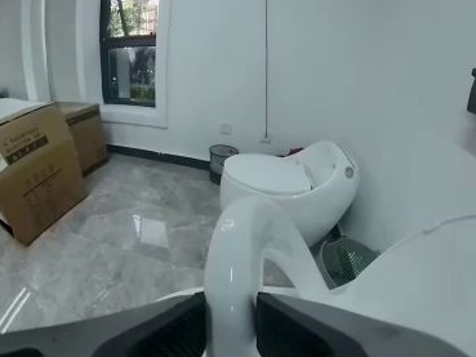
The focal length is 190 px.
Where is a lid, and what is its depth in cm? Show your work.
Pixel: (271, 175)
Endpoints: (225, 170), (307, 178)
Apparent span = sqrt((307 - 225)^2 + (178 - 170)^2) = 82 px
Real span ≈ 40.6 cm
Depth = focal length * real span / apparent span = 190 * 40.6 / 82 = 94.1 cm
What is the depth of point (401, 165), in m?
0.725
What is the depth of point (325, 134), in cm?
142.7
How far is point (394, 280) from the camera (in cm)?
31.5
